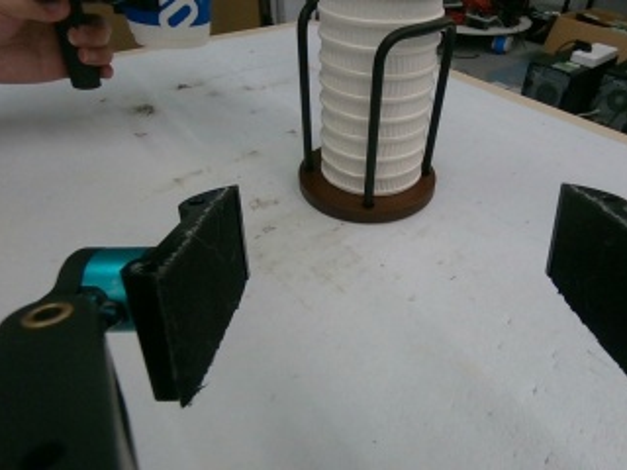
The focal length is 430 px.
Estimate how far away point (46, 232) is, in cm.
28.0
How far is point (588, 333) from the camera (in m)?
0.236
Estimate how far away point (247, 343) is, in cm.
22.1
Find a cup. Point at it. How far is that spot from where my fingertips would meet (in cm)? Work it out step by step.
Where the fingertips would meet: pixel (398, 259), depth ~ 11.2 cm
Cup: pixel (173, 26), depth ~ 31.8 cm
Forward = object depth - fingertip depth = 31.8 - 11.2 = 20.6 cm
Right of the fingertips ~ -15.3 cm
Down from the fingertips ~ -16.3 cm
Straight-line distance = sqrt(forward**2 + right**2 + down**2) = sqrt(20.6**2 + (-15.3)**2 + (-16.3)**2) = 30.4 cm
